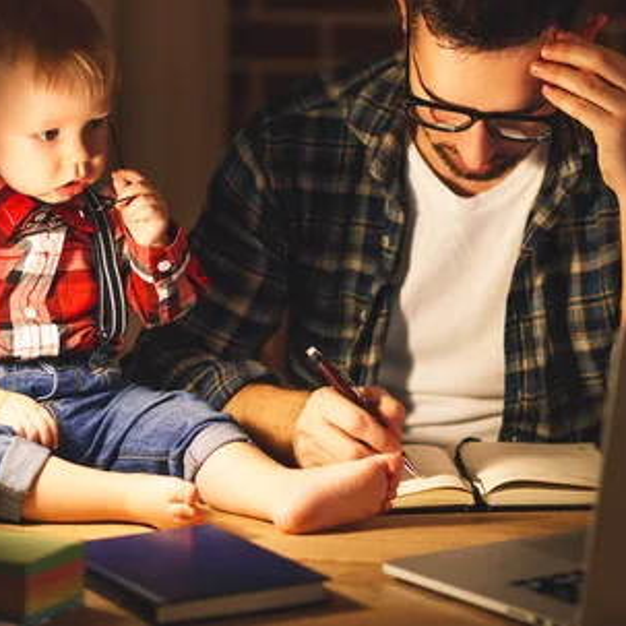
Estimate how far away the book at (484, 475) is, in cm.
163.5
